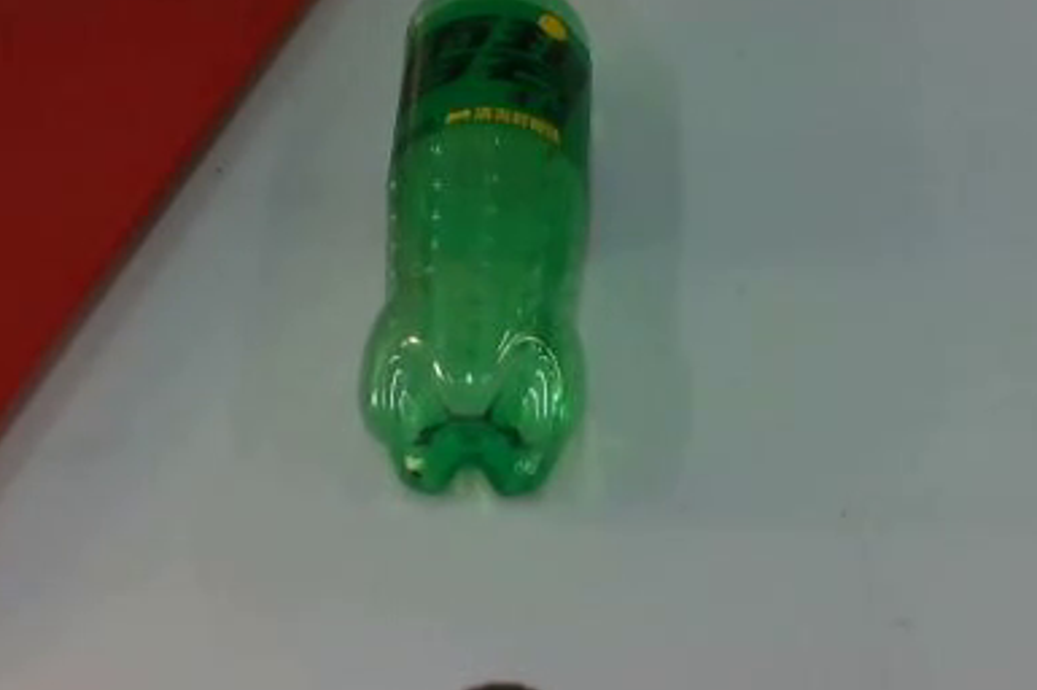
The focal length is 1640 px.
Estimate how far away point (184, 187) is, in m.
0.552
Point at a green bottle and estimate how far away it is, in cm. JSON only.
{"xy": [475, 370], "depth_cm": 44.0}
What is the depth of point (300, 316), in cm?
51.4
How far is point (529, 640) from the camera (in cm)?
43.9
